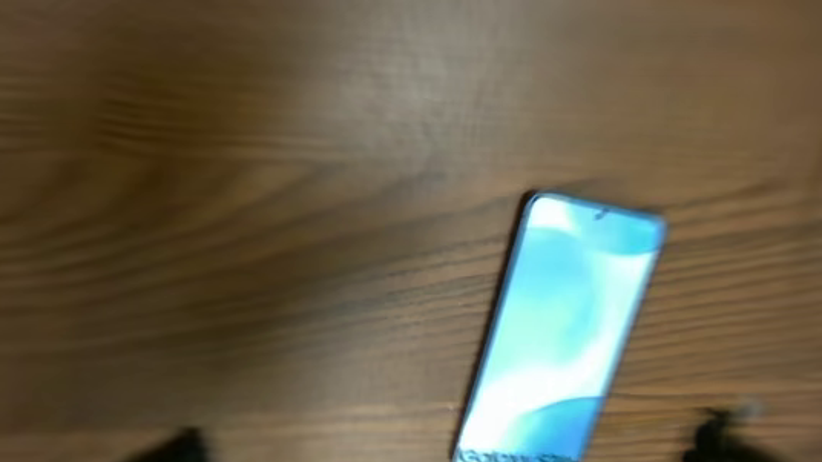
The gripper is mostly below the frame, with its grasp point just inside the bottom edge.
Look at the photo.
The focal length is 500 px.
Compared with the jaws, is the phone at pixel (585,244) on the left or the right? right
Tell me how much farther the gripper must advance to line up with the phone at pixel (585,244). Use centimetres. 14.7
